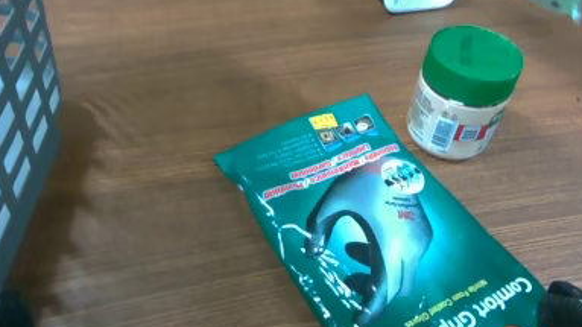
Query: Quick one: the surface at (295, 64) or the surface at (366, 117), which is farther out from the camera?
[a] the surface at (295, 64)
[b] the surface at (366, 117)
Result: a
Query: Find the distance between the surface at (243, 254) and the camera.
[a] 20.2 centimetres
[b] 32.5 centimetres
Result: b
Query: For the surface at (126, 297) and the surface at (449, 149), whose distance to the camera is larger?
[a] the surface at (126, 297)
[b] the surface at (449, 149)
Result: b
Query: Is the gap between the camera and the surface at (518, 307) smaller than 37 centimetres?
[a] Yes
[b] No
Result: a
